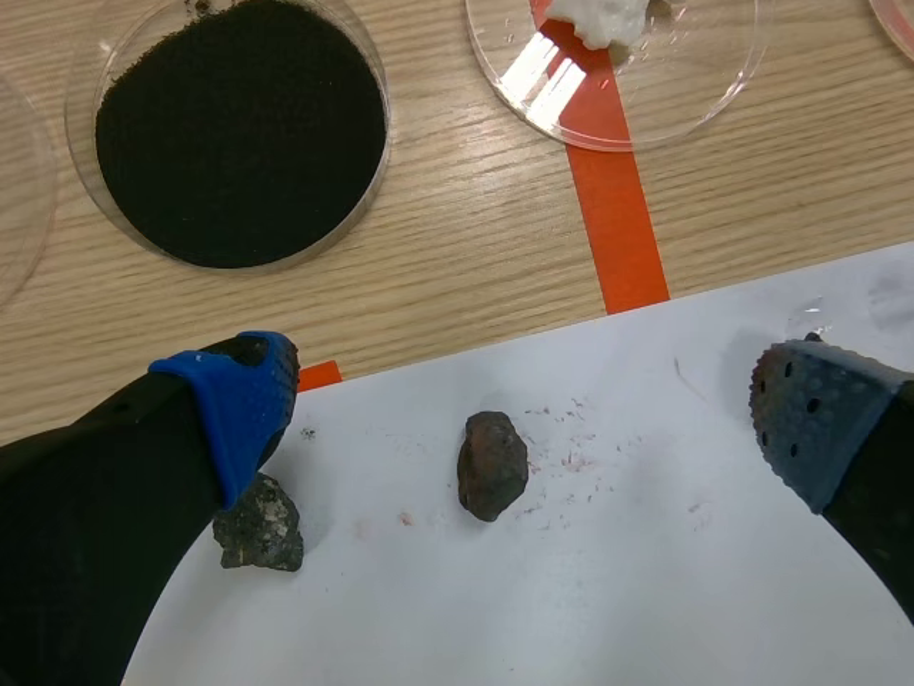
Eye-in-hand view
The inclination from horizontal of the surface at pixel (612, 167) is 0°.
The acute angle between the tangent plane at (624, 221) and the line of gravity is 90°.
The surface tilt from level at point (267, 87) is 2°.
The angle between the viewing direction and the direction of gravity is 3°.
